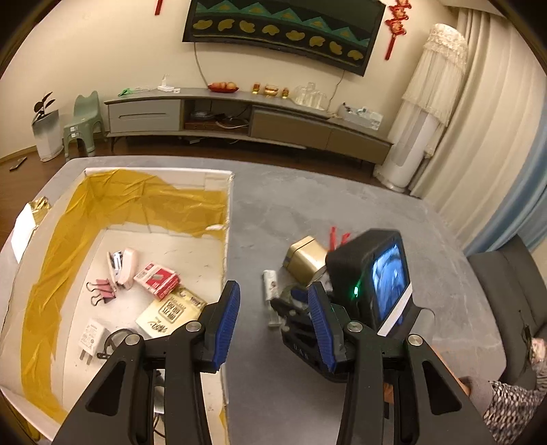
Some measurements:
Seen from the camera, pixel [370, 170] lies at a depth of 182 cm.
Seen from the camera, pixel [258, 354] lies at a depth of 22 cm.
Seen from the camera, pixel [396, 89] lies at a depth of 138 cm.
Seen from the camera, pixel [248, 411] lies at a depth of 16 cm.
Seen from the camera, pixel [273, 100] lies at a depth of 131 cm.
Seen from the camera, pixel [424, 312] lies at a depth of 15 cm.
